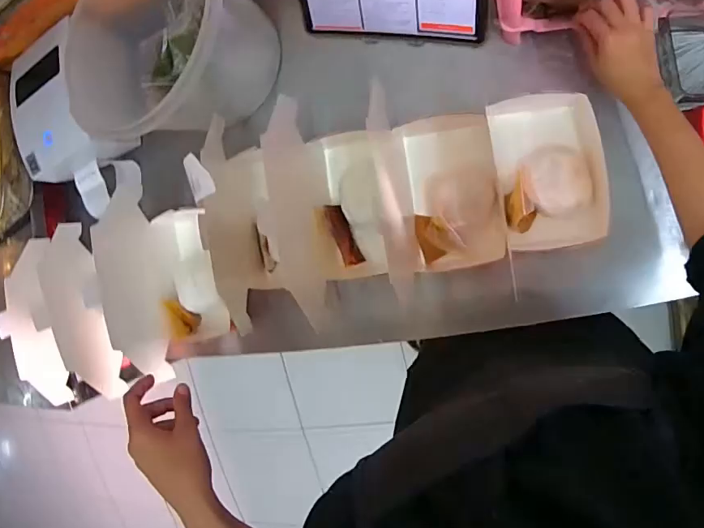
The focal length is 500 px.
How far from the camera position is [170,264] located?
0.748m

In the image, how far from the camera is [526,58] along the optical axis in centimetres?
57.6

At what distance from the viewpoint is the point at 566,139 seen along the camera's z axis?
55.2 centimetres

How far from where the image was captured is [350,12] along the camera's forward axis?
60.3cm

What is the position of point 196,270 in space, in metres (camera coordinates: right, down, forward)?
(-0.250, 0.013, 0.771)

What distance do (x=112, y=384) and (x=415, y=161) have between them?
23.63 inches

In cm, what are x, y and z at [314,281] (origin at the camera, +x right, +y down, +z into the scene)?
(-4.9, 2.2, 64.9)

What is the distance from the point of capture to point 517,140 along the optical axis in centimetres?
56.5

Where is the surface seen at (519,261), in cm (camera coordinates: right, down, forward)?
(21.5, -0.1, 61.8)

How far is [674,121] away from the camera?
1.283ft

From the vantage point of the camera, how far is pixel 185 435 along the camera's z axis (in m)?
0.406

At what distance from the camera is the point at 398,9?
1.898ft

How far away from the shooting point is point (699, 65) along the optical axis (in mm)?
491
